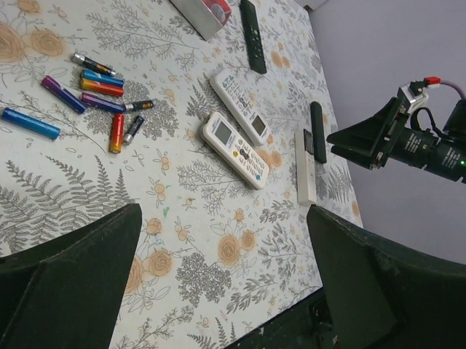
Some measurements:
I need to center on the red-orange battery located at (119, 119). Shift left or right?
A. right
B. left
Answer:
B. left
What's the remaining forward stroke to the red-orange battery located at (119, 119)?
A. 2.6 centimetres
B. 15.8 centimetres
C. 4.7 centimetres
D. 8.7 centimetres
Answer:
B. 15.8 centimetres
